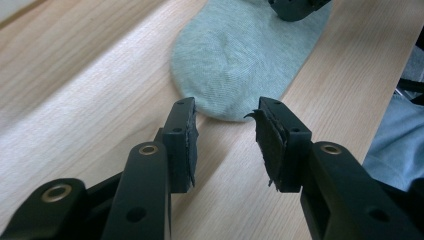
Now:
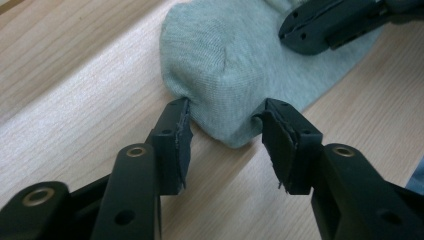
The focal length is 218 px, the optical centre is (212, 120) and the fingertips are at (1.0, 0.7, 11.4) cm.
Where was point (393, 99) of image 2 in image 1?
[353, 78]
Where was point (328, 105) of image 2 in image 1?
[304, 85]
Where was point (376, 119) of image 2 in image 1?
[342, 95]
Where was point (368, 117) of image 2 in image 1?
[336, 93]
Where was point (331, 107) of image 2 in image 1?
[307, 86]
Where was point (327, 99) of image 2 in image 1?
[303, 80]
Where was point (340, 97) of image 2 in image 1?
[313, 78]
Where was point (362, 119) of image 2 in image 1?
[332, 95]
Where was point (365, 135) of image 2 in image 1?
[335, 107]
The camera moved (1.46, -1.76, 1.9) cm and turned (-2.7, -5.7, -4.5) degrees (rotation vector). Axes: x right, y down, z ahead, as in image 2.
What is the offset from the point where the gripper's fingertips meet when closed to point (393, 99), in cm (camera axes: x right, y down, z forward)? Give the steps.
Same point in image 1: (353, 78)
Lens distortion: small
With the camera's turn undone = (353, 78) rotated by (2.7, 5.7, 4.5) degrees = (391, 77)
Shift in y = 77 − 99 = -22 px
Pixels from centre = 77 − 120 = -43 px
Depth = (focal length × move down − pixels from centre × move ahead) / shift = (218 × (-1.76) − (-43) × 1.9) / (-22) = (-383.68 − (-81.7)) / (-22) = -301.98 / (-22) = 13.7 cm
Right of the camera = (x − centre x) × depth / focal length = (393 − 212) × 13.7 / 218 = 11.4 cm
Down from the camera = (y − centre y) × depth / focal length = (99 − 120) × 13.7 / 218 = -1.3 cm
From the fingertips = (right, down, depth) − fingertips = (11.4, -1.3, 13.7) − (1.0, 0.7, 11.4) = (10.4, -2.0, 2.3) cm
Between the fingers? no
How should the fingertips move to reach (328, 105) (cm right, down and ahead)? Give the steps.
Same point in image 1: (304, 85)
Lens distortion: small
With the camera's turn undone = (304, 85) rotated by (2.7, 5.7, 4.5) degrees = (335, 81)
Shift in y = 81 − 105 = -24 px
Pixels from centre = 81 − 120 = -39 px
Depth = (focal length × move down − pixels from centre × move ahead) / shift = (218 × (-1.76) − (-39) × 1.9) / (-24) = (-383.68 − (-74.1)) / (-24) = -309.58 / (-24) = 12.9 cm
Right of the camera = (x − centre x) × depth / focal length = (328 − 212) × 12.9 / 218 = 6.9 cm
Down from the camera = (y − centre y) × depth / focal length = (105 − 120) × 12.9 / 218 = -0.9 cm
From the fingertips = (right, down, depth) − fingertips = (6.9, -0.9, 12.9) − (1.0, 0.7, 11.4) = (5.9, -1.6, 1.5) cm
Between the fingers? no
